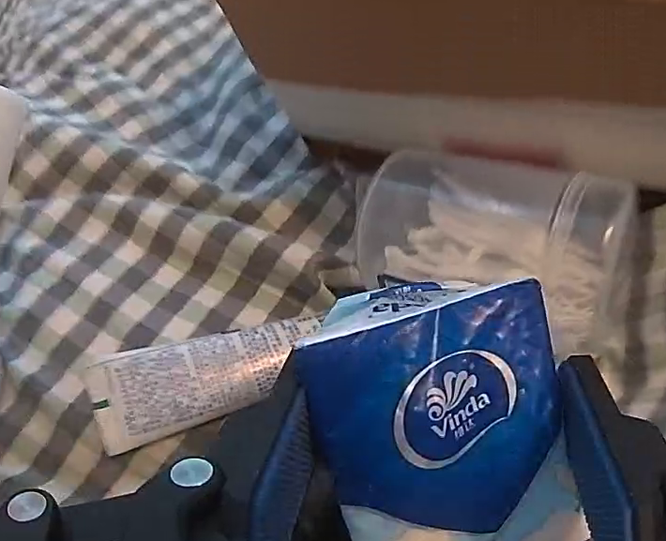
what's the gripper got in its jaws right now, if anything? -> a blue Vinda pack
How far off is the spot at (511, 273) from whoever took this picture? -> 19.2 centimeters
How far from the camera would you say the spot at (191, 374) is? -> 19.0 centimeters
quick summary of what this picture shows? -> A black two-jaw gripper holds a blue Vinda pack above a checkered cloth, with a printed tube and a clear container of white items nearby.
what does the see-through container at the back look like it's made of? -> It looks like clear plastic.
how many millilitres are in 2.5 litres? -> There are 2500 millilitres in 2.5 litres.
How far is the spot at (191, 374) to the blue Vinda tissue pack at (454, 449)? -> 11.2 centimeters
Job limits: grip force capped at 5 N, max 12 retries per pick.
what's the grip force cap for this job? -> 5 N
